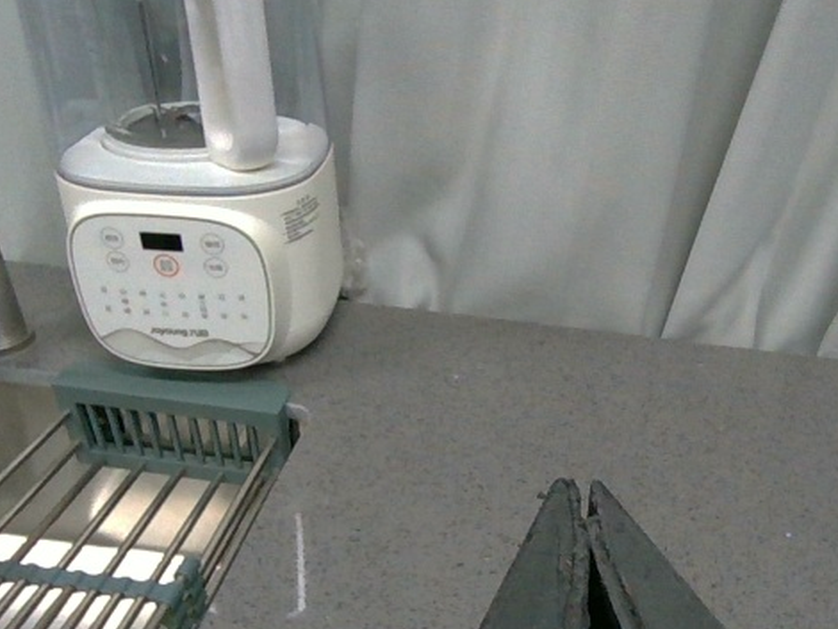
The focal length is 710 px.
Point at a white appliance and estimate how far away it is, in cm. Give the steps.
Position in the image: (207, 259)
Edges: (58, 172), (325, 135)
Span in pixels = √((325 − 58)² + (172 − 135)²) = 270 px
True span ≈ 20.6 cm
Depth = focal length × true span / span in pixels = 710 × 20.6 / 270 = 54.2 cm
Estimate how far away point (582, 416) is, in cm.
60.7
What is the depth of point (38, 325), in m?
0.659
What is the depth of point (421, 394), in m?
0.613
